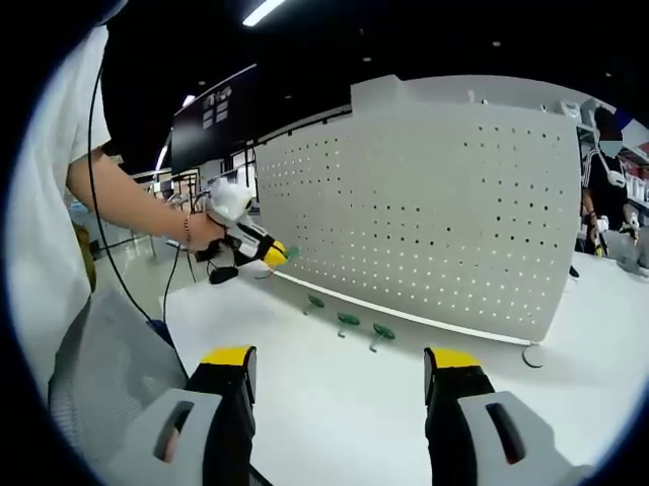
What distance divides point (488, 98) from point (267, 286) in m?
2.796

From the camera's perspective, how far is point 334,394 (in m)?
0.229

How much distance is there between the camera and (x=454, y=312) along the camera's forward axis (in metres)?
0.316

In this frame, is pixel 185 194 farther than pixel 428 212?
Yes

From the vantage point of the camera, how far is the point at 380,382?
0.243 m

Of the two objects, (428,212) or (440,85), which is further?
(440,85)

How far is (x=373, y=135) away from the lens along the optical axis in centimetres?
32.3

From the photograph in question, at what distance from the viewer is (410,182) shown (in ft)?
1.023

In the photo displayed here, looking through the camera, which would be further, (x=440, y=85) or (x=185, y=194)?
(x=185, y=194)

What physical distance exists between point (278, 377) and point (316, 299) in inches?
8.17

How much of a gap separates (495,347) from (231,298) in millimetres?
573

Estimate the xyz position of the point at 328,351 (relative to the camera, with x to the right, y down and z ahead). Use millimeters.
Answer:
(-14, 162, 311)

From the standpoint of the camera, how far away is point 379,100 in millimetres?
2385

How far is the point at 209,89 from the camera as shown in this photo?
61.8 centimetres

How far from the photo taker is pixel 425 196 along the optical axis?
30.3 cm

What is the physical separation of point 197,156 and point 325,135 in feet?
2.336

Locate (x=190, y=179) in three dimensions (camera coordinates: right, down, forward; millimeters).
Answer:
(-3317, -1572, 3842)
